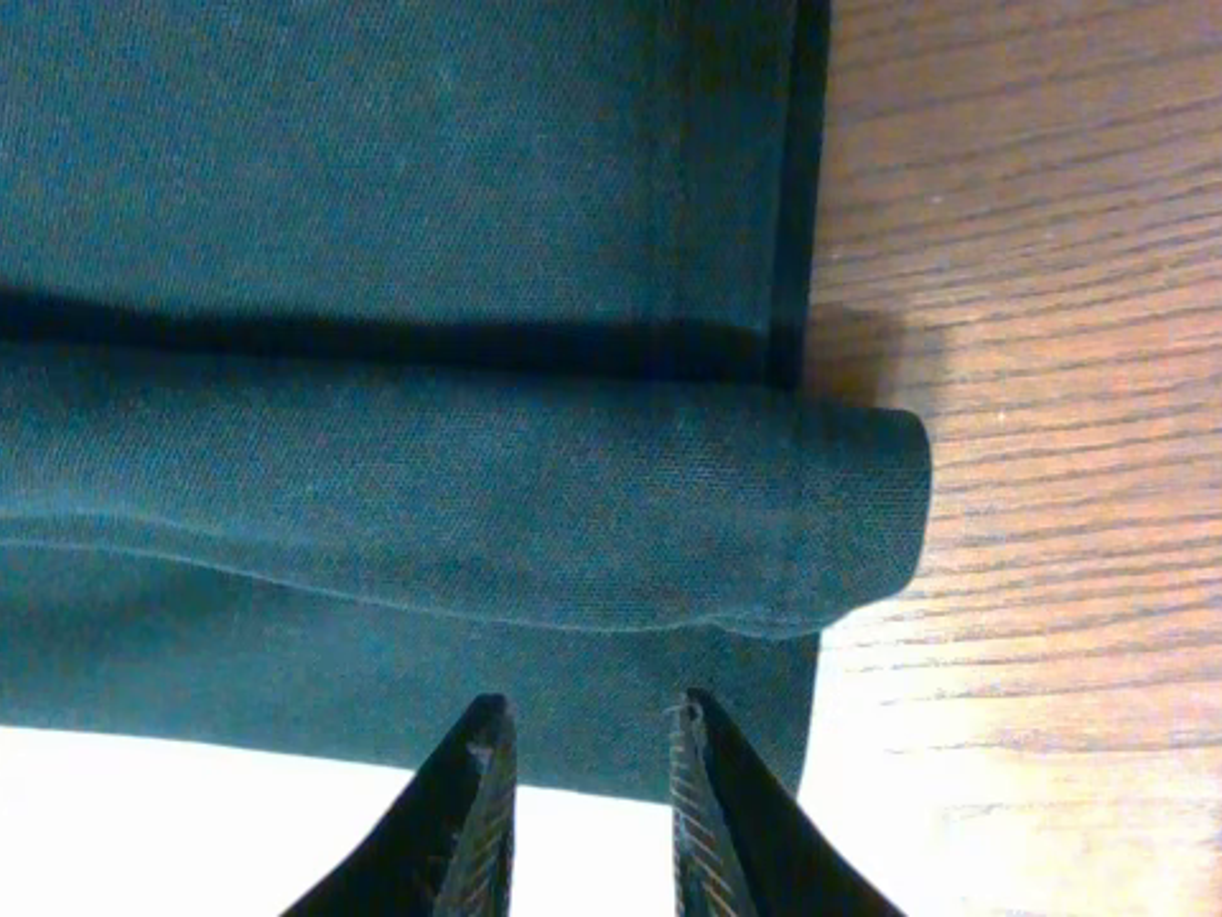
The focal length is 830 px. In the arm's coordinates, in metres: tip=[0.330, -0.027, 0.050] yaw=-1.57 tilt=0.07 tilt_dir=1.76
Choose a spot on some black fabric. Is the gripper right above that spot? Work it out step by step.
Black fabric: at (187, 510)
Going straight down, the gripper lands at: (607, 574)
Error right in the picture ≈ -0.067 m
Error up in the picture ≈ 0.008 m
Picture right, in the arm's axes = (cos(yaw), sin(yaw)) = (cos(-1.57), sin(-1.57)) = (0.001, -1.000)
Picture up, in the arm's axes = (-sin(yaw), cos(yaw)) = (1.000, 0.001)
Move = error right × picture right + error up × picture up = -0.067 × (0.001, -1.000) + 0.008 × (1.000, 0.001) = (0.008, 0.067) m
New position = tip + move = (0.330, -0.027) + (0.008, 0.067) = (0.338, 0.040) m
Length of the move = √(0.008² + 0.067²) = 0.067 m
Lined up (within 0.02 m)? 0.067 ≥ 0.02, so no
